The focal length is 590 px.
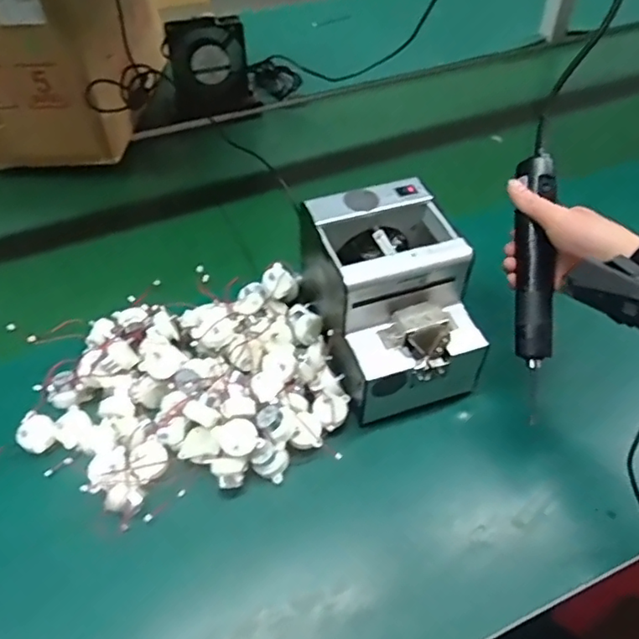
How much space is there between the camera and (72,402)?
56.7 centimetres

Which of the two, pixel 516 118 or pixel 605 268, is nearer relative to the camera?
pixel 605 268

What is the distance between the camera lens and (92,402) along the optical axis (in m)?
0.57

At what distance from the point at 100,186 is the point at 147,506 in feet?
1.72

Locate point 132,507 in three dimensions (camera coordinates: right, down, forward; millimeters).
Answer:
(-162, 162, 505)

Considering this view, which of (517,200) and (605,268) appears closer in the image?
(605,268)

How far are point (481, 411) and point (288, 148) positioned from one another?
0.67 meters

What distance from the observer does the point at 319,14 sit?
1.27m

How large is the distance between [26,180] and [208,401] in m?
0.56

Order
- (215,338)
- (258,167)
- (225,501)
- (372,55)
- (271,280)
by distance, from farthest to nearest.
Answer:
1. (372,55)
2. (258,167)
3. (271,280)
4. (215,338)
5. (225,501)

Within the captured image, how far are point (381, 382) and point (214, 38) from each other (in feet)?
2.21

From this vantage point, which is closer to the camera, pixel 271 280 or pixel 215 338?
pixel 215 338

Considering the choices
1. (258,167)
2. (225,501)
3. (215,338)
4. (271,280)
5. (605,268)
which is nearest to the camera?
(605,268)

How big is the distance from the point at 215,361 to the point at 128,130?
49.9 cm

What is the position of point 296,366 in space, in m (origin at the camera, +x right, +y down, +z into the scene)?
(-0.022, 0.045, 0.567)

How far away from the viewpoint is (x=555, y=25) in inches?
45.39

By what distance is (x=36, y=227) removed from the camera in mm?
819

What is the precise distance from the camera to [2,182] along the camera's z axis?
869 mm

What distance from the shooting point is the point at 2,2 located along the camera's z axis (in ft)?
2.31

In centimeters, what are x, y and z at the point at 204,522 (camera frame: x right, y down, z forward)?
(-10.2, 17.9, 51.8)

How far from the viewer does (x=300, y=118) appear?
1054 mm

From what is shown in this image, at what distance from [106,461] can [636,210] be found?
106.0 cm

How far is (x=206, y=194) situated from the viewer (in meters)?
0.83
